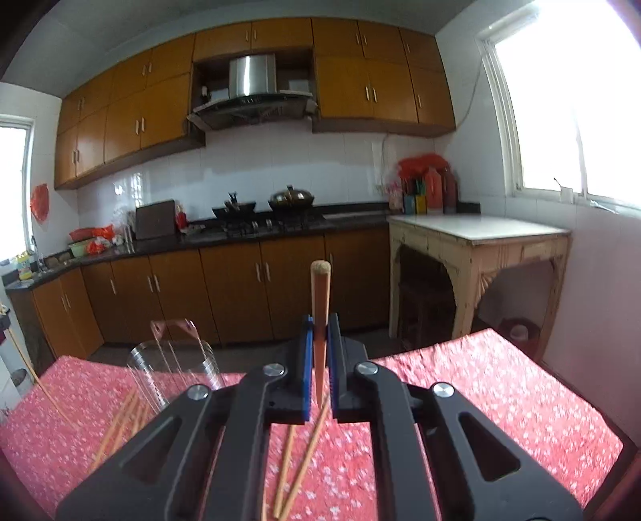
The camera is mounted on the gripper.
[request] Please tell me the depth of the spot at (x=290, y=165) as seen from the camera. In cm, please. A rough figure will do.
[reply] The camera is 179 centimetres from the spot at (x=290, y=165).
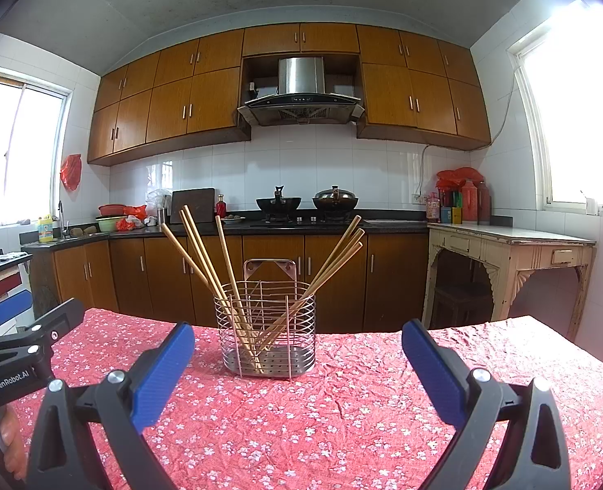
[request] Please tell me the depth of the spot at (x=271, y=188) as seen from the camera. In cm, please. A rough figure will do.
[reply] The camera is 197 centimetres from the spot at (x=271, y=188).
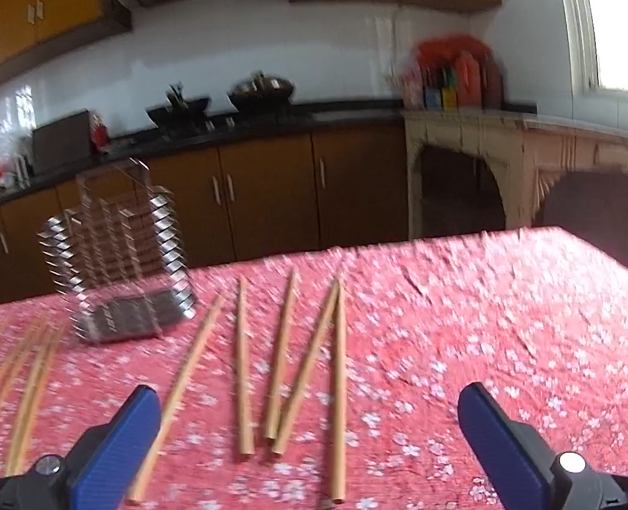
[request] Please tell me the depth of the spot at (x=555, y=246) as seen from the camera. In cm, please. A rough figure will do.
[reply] The camera is 47 centimetres from the spot at (x=555, y=246).
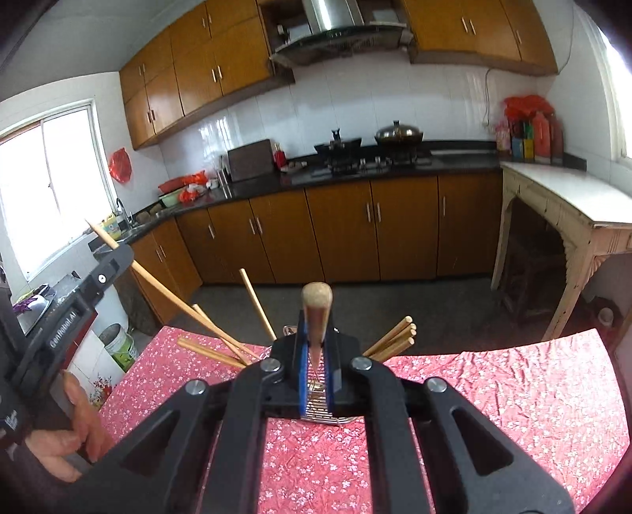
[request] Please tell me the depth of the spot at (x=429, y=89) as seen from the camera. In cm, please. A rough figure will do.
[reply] The camera is 126 centimetres from the spot at (x=429, y=89).
